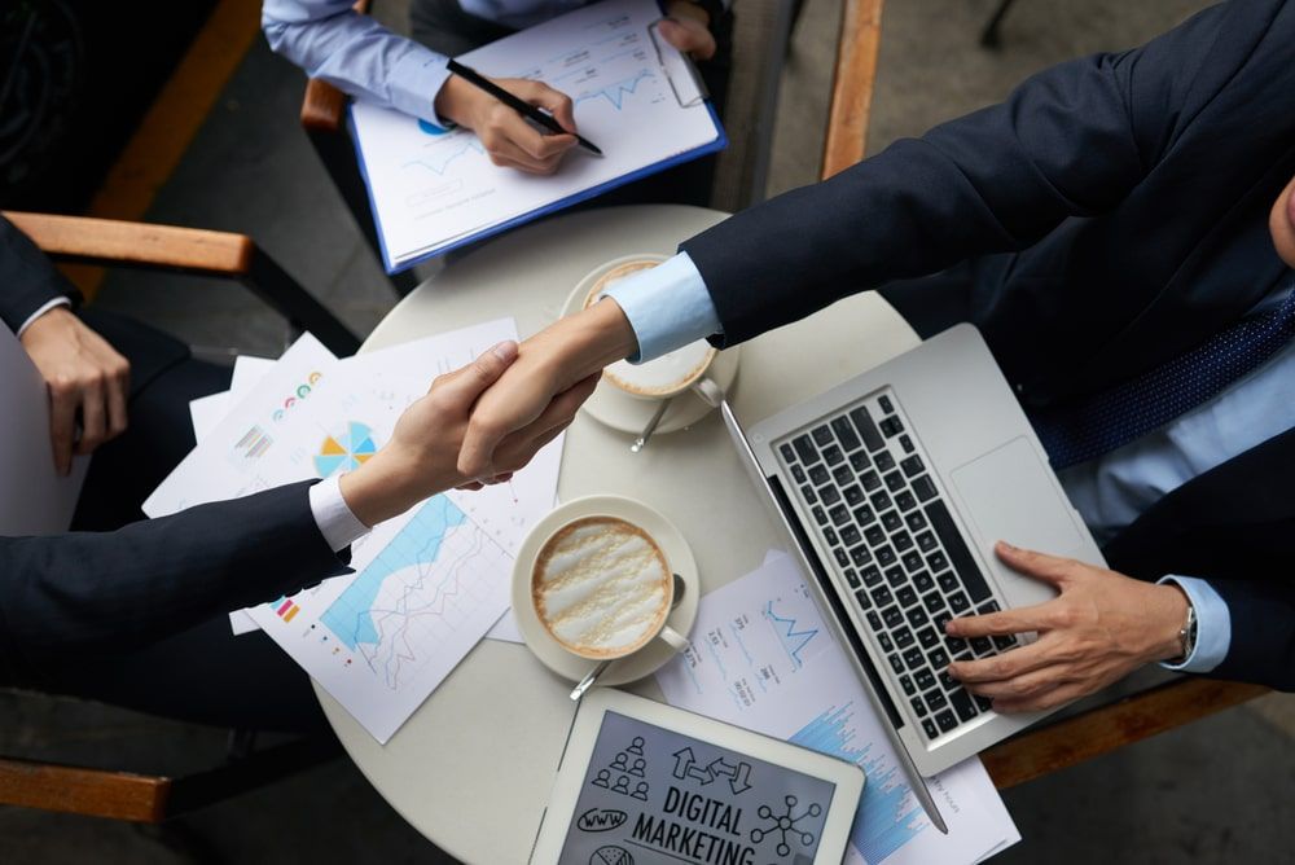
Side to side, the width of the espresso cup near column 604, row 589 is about 11.1cm.
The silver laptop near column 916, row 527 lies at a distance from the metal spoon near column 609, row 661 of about 26.3cm.
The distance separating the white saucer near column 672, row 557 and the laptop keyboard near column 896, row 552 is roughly 17.7cm.
